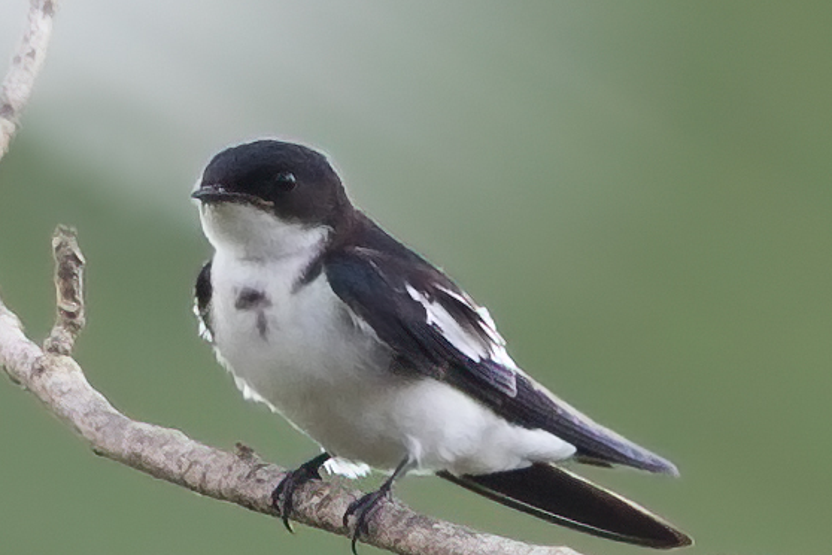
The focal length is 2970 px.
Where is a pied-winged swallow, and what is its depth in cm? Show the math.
Position in the image: (386, 354)
Edges: (193, 194), (670, 548)
Apparent size = √((670 − 193)² + (548 − 194)²) = 594 px
Physical size ≈ 11.4 cm
Distance = focal length × physical size ÷ apparent size = 2970 × 11.4 ÷ 594 = 57.0 cm
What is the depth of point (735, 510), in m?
0.500
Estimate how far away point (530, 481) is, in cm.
57.4
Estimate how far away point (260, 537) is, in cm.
52.5
